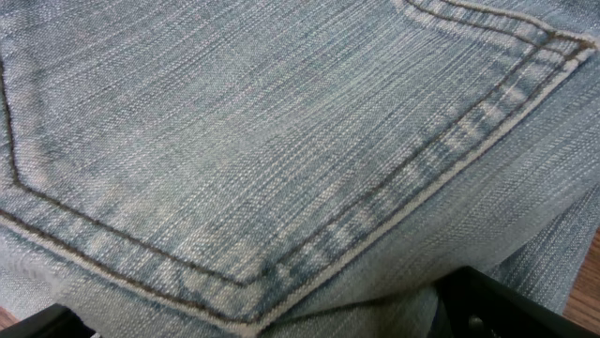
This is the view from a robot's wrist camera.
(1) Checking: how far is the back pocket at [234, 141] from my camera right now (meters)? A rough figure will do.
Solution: Approximately 0.07 m.
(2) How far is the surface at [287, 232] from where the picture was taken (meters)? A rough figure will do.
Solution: It's roughly 0.06 m from the lens.
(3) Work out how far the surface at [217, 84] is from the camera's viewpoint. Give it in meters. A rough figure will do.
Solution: About 0.08 m from the camera.
